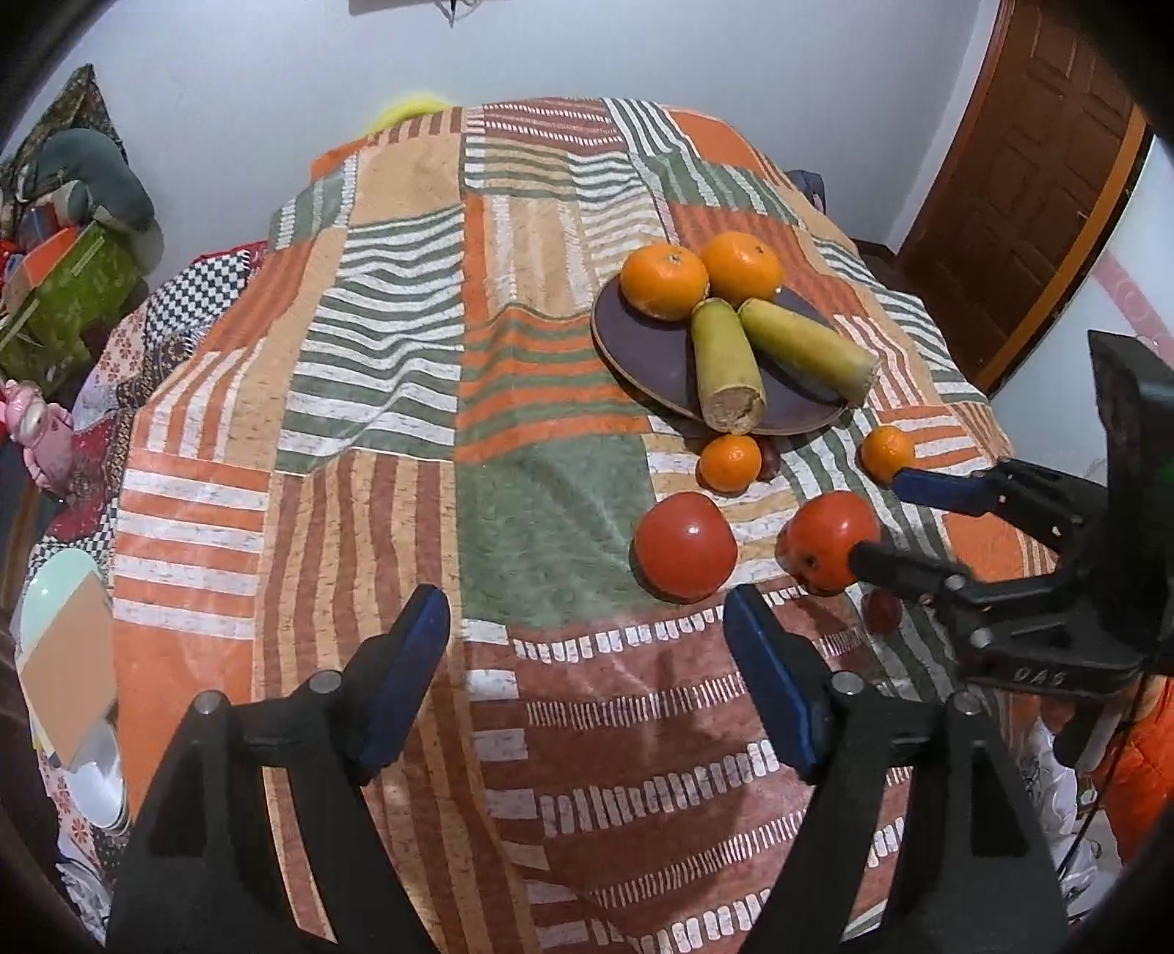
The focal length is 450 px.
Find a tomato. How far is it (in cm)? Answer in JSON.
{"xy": [687, 548], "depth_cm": 18.2}
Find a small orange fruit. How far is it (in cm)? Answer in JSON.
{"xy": [662, 279], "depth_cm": 28.2}
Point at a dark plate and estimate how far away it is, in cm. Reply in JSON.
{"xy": [650, 352], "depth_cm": 28.7}
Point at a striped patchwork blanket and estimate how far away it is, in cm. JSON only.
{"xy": [405, 409], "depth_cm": 24.6}
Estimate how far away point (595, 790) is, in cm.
14.1
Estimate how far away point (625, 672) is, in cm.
17.9
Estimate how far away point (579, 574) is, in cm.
20.5
